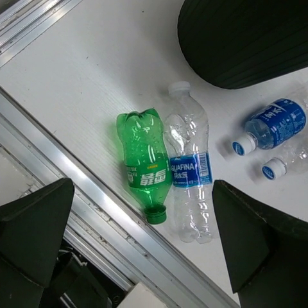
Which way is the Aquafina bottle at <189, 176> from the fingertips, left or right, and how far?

right by 5.6 cm

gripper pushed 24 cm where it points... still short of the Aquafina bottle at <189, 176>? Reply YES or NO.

NO

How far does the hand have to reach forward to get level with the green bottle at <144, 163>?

11.6 cm

